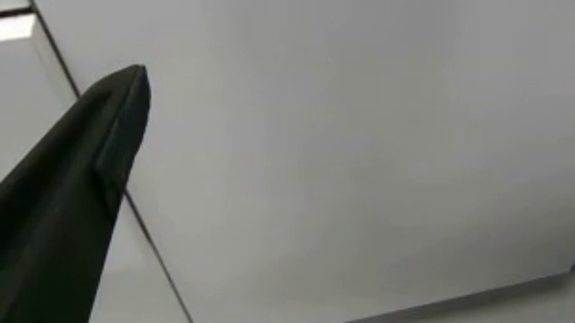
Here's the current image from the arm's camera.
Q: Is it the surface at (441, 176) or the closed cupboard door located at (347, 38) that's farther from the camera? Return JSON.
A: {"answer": "surface at (441, 176)"}
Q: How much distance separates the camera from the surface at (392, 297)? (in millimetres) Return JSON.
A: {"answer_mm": 591}
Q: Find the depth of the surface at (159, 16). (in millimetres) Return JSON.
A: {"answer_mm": 298}
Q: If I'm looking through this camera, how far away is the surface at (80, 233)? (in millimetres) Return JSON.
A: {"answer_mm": 99}
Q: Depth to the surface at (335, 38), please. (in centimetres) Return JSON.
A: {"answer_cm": 32.5}
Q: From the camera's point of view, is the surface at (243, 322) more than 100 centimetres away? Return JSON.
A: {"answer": false}
